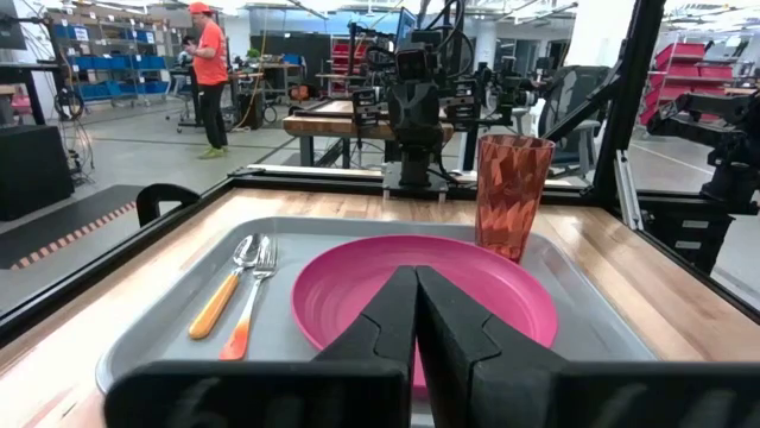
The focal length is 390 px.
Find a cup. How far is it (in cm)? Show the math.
Position in the image: (515, 156)
Edges: (478, 188), (537, 203)
Apparent span = √((537 − 478)² + (203 − 188)²) = 61 px
Physical span ≈ 7.4 cm
Distance from the camera = focal length × physical span ÷ apparent span = 390 × 7.4 ÷ 61 = 47.3 cm
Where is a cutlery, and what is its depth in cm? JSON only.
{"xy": [235, 346], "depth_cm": 33.9}
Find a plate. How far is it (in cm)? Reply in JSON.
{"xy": [339, 283], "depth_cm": 42.5}
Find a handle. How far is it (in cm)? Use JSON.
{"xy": [207, 319], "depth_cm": 37.0}
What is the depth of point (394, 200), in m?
0.736
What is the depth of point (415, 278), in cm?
9.5
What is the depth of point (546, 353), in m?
0.060
